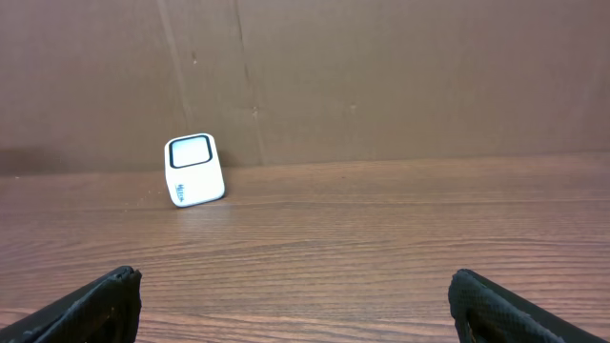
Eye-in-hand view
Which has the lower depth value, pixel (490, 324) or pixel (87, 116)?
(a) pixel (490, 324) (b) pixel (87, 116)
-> (a) pixel (490, 324)
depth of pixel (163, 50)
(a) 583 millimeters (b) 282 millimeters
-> (a) 583 millimeters
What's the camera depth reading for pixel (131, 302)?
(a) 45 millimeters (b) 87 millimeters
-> (b) 87 millimeters
